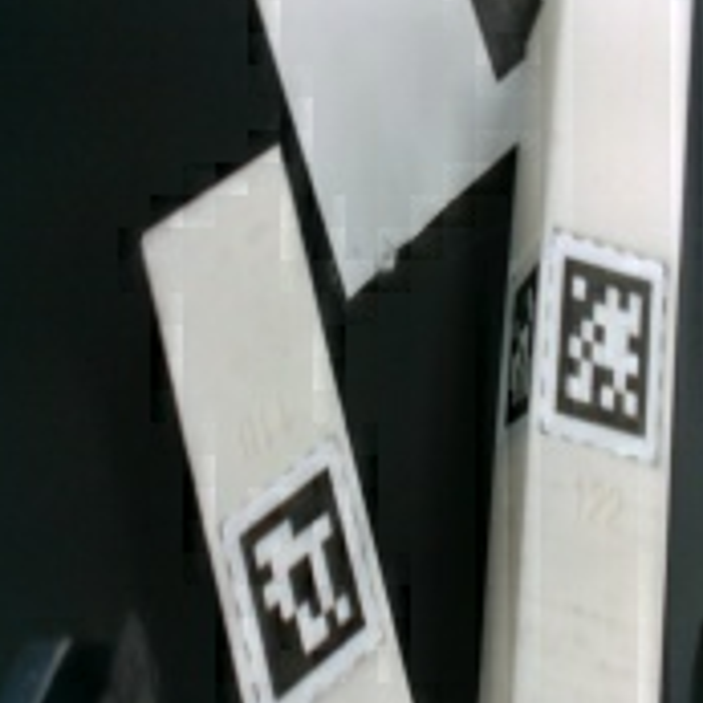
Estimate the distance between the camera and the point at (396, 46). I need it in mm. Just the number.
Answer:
173
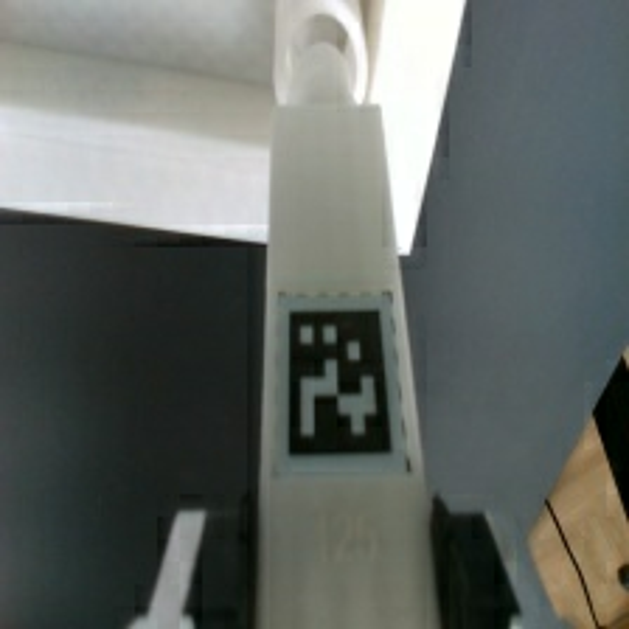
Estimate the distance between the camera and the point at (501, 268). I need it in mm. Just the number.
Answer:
238
